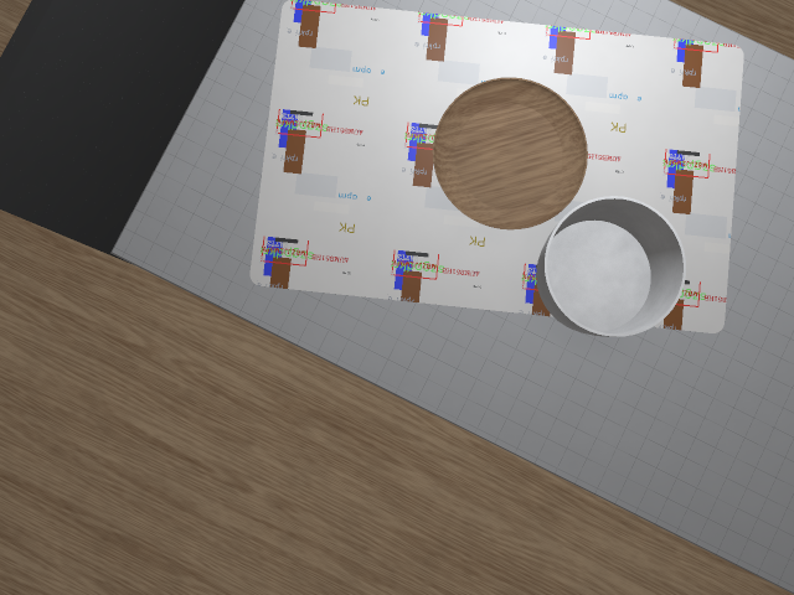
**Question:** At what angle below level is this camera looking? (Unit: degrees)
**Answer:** 85 deg

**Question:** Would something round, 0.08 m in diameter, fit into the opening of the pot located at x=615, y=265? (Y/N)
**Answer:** Y

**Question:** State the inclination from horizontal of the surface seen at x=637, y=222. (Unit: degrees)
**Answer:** 85 deg

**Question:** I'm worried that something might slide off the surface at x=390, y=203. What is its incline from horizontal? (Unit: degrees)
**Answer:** 0 deg

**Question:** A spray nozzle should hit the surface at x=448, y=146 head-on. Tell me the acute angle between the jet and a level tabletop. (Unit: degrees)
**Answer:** 67 deg

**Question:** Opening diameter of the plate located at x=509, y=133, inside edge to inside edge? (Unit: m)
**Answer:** 0.19 m

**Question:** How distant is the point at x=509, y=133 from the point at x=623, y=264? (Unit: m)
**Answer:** 0.22 m

